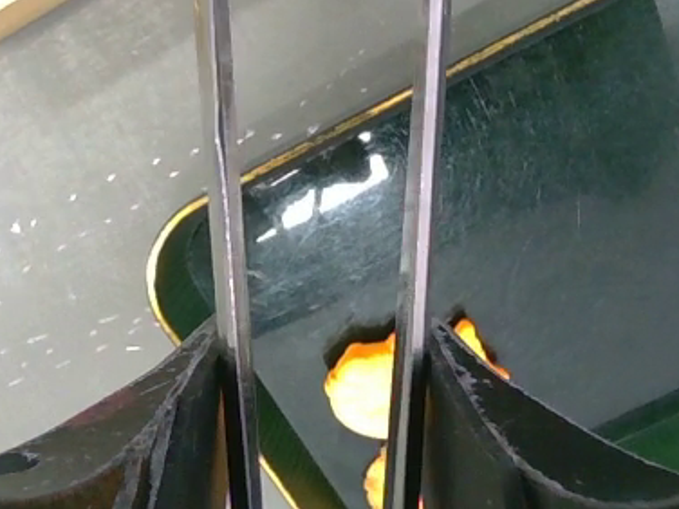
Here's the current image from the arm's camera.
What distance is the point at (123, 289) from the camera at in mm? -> Somewhere near 244 mm.
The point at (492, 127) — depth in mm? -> Its depth is about 226 mm.
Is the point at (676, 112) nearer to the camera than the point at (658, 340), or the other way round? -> The point at (676, 112) is nearer the lens.
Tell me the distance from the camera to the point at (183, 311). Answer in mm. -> 230 mm, roughly.
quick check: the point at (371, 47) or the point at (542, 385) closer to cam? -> Closer: the point at (371, 47)
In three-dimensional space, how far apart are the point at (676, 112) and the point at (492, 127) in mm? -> It comes to 62 mm.
